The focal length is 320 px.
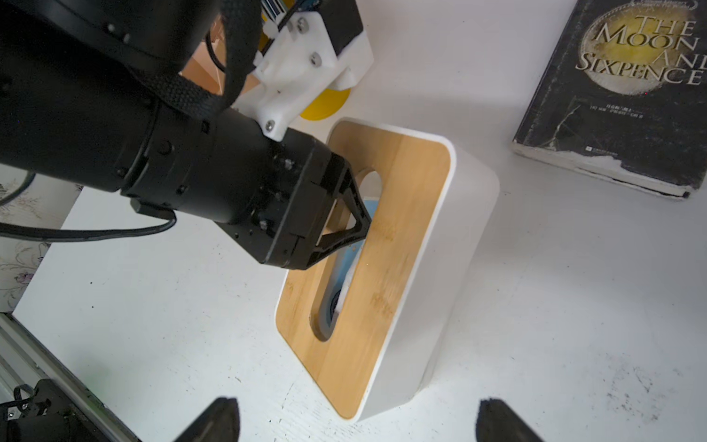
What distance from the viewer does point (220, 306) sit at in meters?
0.408

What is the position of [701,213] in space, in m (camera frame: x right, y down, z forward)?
(0.302, -0.006, 0.277)

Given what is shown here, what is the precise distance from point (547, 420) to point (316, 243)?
0.248 metres

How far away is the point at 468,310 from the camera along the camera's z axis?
0.310 meters

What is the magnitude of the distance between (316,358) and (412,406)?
0.134 m

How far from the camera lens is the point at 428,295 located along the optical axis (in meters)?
0.196

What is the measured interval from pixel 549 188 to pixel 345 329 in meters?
0.255

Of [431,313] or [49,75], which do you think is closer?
[49,75]

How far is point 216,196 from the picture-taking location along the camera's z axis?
0.501 feet

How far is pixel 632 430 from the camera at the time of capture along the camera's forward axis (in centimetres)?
24.3

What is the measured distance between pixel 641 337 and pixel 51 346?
755 mm

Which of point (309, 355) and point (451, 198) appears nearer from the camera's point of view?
point (451, 198)

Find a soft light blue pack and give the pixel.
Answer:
(340, 293)

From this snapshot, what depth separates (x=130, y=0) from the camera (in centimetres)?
8.9

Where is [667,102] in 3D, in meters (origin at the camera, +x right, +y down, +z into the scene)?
(0.290, -0.102, 0.298)

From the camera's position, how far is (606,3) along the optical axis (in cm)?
35.4

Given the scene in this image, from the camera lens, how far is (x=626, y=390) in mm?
252

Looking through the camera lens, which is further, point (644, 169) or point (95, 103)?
point (644, 169)
